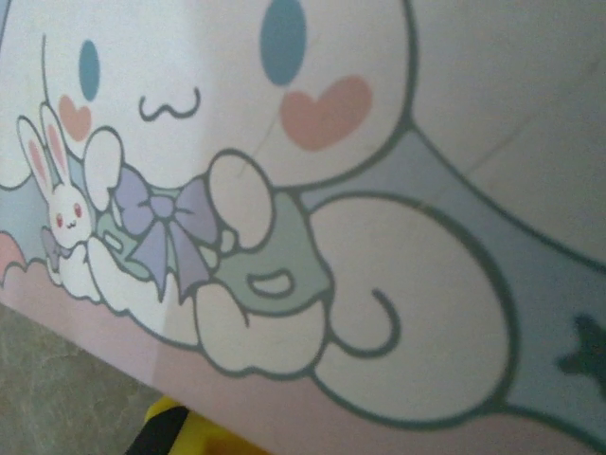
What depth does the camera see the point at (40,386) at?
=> I'd say 25.6 cm.
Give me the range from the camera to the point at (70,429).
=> I'd estimate 23.8 cm.
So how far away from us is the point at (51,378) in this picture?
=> I'd estimate 24.5 cm.
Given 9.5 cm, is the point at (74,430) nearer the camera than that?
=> no
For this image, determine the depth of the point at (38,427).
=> The point at (38,427) sits about 26.5 cm away.
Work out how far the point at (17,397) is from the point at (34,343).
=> That's roughly 6.6 cm.
